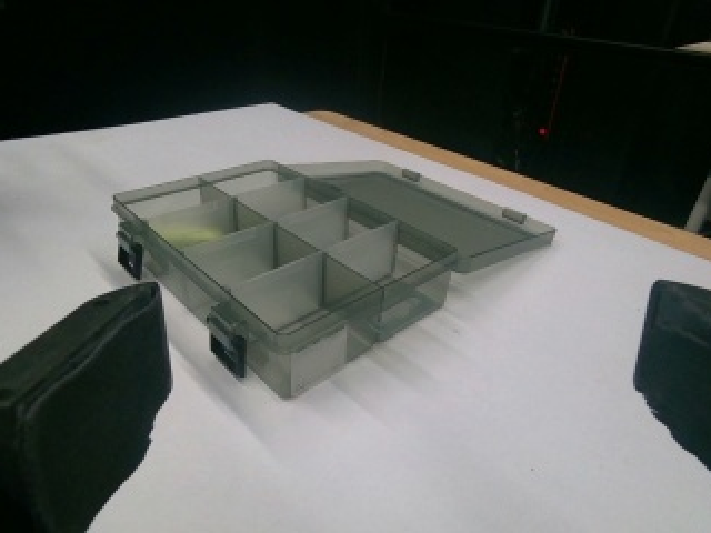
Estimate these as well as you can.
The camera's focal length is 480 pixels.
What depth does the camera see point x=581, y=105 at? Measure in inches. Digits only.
72.7

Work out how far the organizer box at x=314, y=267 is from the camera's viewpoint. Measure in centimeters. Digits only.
27.3

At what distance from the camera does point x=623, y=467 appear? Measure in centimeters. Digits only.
21.3

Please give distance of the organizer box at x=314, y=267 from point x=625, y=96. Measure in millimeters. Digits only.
1897

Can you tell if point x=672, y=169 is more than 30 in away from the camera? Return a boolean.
true

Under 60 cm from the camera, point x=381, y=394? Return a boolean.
true

